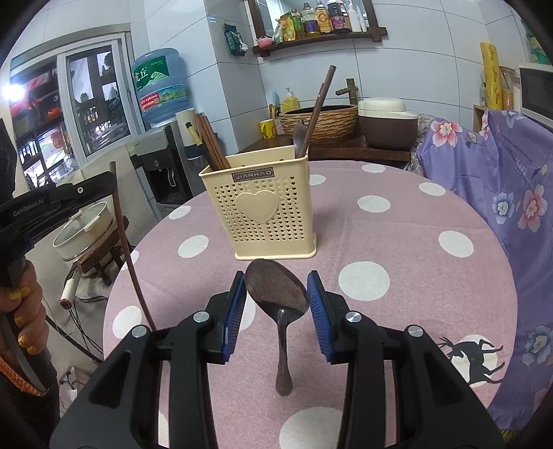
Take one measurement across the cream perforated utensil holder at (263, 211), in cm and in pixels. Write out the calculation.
Actual span ≈ 13.1 cm
Edge pixels: (215, 209), (310, 200)
Span in pixels = √((310 − 215)² + (209 − 200)²) = 95 px
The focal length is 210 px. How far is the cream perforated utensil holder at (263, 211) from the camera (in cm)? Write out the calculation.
Distance = focal length × actual span ÷ span in pixels = 210 × 13.1 ÷ 95 = 29.0 cm
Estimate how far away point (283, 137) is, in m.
1.079
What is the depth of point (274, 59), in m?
1.004
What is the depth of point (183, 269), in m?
0.349
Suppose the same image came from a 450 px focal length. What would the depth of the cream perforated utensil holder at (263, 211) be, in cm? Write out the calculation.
Distance = focal length × actual span ÷ span in pixels = 450 × 13.1 ÷ 95 = 62.1 cm
